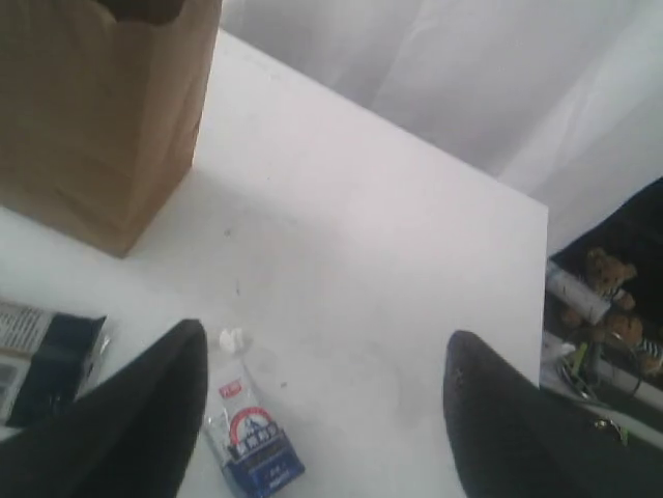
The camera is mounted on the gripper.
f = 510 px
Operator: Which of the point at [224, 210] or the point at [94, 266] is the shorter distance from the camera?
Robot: The point at [94, 266].
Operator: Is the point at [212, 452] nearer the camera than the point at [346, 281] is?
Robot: Yes.
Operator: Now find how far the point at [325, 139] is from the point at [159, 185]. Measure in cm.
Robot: About 27.8 cm.
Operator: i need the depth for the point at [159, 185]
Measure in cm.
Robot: About 46.3 cm.
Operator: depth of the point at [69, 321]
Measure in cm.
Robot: About 41.9 cm.
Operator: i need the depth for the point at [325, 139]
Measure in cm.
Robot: About 68.4 cm.
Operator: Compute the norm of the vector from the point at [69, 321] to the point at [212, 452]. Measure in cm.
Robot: About 15.8 cm.
